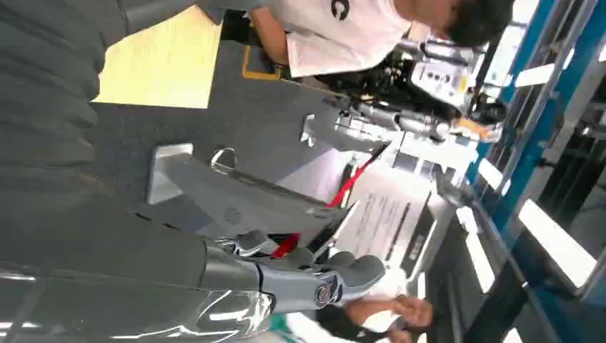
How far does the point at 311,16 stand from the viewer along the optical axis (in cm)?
94.9

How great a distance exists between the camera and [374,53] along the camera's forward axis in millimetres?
959

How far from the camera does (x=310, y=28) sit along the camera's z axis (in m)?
0.98

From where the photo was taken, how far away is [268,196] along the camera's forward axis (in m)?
1.53

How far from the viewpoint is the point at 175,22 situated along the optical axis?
513 millimetres

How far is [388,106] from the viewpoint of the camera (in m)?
1.96

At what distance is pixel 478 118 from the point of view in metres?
1.82

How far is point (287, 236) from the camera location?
1.45 meters
